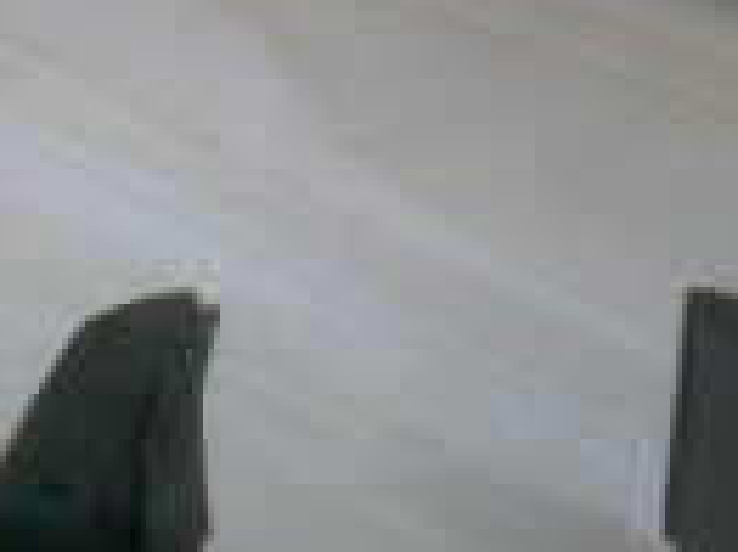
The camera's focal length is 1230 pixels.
the depth at the point at [549, 228] (mm)? A rough figure will do. Tell me briefly.
About 153mm.

Need depth of the point at [583, 36] from the camera. (Unit: mm) A rough figure will do. Answer in a sentence.
It's roughly 162mm from the lens.

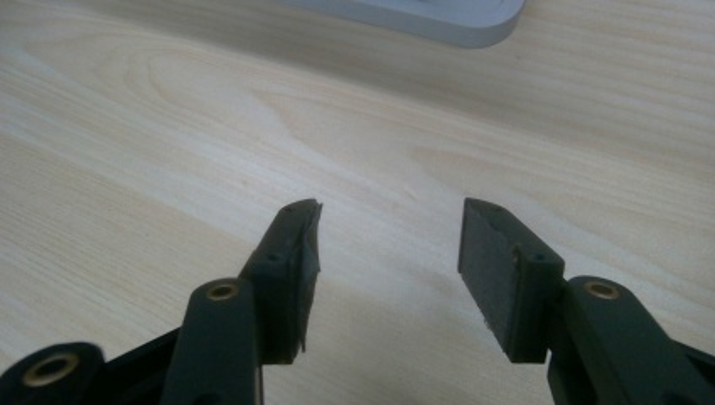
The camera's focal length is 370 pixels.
the depth at the point at [538, 100] (mm)? A rough figure will do. Tell me briefly.
About 166mm.

Need depth of the point at [241, 49] from the camera. (Unit: mm) A rough figure will do. Answer in a sentence.
It's roughly 196mm from the lens.

